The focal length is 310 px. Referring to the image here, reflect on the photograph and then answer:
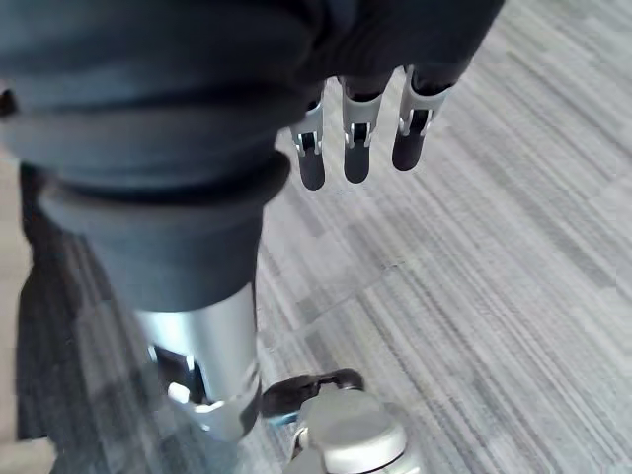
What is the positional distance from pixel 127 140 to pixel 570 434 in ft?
2.37

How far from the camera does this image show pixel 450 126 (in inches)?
27.63

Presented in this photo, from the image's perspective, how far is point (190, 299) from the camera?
76 millimetres

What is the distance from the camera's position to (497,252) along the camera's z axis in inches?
23.91

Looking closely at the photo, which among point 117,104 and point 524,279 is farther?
point 524,279

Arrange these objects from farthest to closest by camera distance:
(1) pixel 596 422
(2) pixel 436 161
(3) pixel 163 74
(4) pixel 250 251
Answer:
(2) pixel 436 161 → (1) pixel 596 422 → (4) pixel 250 251 → (3) pixel 163 74

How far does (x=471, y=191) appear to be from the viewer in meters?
0.66

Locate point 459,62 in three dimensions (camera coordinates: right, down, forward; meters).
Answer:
(0.035, -0.042, 0.069)

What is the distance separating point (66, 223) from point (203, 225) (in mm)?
26

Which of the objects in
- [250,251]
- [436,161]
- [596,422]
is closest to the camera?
[250,251]

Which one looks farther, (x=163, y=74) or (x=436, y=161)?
(x=436, y=161)

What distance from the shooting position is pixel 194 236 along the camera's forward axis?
0.207 ft

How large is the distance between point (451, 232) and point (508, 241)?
104 mm

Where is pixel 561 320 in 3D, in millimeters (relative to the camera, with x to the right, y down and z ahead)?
(463, 122, 555)

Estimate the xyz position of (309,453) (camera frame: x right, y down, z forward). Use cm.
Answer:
(0.7, 16.9, 26.2)

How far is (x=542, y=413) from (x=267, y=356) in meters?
0.48

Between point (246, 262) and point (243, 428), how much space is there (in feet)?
0.24

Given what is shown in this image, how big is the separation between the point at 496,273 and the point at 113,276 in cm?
66.7

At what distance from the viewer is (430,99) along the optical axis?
0.12 meters

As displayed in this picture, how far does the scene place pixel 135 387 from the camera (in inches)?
23.91

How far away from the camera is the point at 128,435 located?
22.86 inches

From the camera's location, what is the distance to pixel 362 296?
23.98 inches

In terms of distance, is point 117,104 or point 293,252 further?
point 293,252
